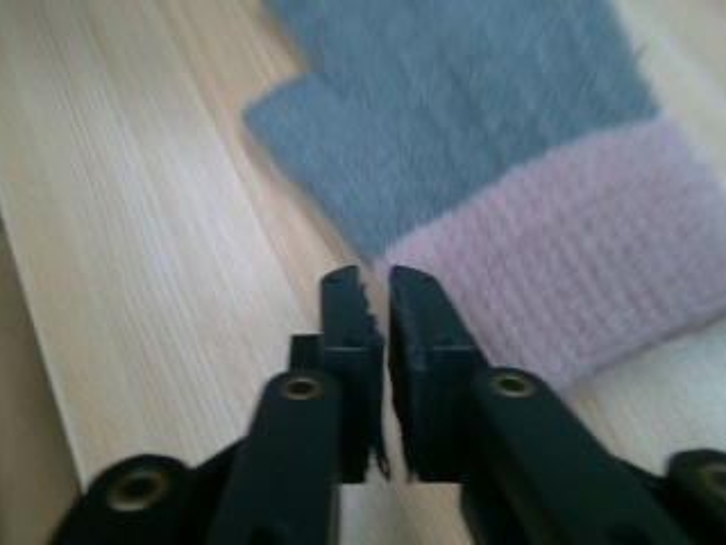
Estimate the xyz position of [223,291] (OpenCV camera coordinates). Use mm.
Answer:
(-42, 6, 145)

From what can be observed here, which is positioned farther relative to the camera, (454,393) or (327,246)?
(327,246)

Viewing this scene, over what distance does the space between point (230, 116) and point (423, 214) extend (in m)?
0.073

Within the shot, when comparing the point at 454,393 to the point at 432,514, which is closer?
the point at 454,393

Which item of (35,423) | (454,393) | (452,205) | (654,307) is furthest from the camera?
(35,423)

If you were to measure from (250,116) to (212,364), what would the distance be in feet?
0.255

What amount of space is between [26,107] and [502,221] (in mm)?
173

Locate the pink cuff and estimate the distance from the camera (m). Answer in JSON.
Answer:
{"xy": [591, 262], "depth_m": 0.116}

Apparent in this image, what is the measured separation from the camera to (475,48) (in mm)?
146

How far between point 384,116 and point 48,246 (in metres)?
0.118

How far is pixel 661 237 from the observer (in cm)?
11.5

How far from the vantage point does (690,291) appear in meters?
0.113

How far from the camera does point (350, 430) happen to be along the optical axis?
74 millimetres

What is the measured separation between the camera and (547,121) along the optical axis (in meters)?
0.136

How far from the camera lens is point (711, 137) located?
13.6 centimetres

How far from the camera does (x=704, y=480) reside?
0.055m

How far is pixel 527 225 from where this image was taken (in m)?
0.121

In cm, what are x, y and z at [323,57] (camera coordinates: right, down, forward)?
(-1.3, -6.8, 15.5)
